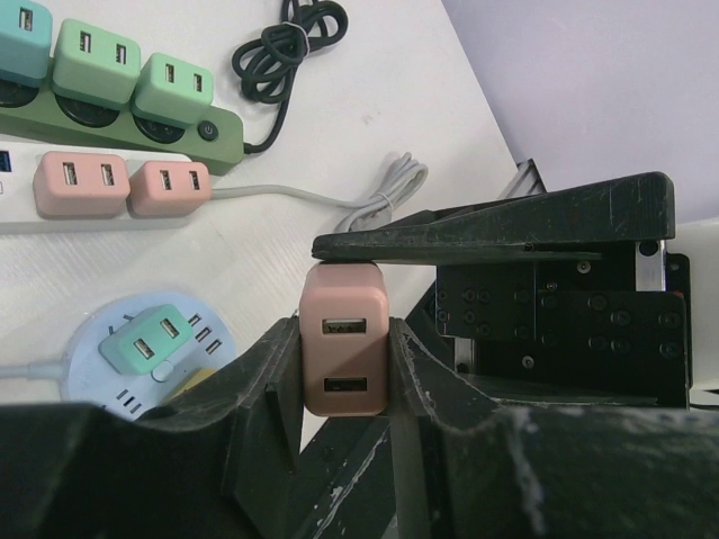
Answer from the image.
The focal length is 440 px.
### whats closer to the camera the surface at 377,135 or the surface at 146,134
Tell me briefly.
The surface at 146,134, I think.

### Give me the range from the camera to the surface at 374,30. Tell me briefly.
Estimated at 535 millimeters.

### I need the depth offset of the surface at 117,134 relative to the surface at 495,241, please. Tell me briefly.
145 millimeters more distance.

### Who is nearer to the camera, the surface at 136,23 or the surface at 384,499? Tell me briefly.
The nearer one is the surface at 136,23.

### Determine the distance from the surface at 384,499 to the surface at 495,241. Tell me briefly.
Around 373 millimeters, point to point.

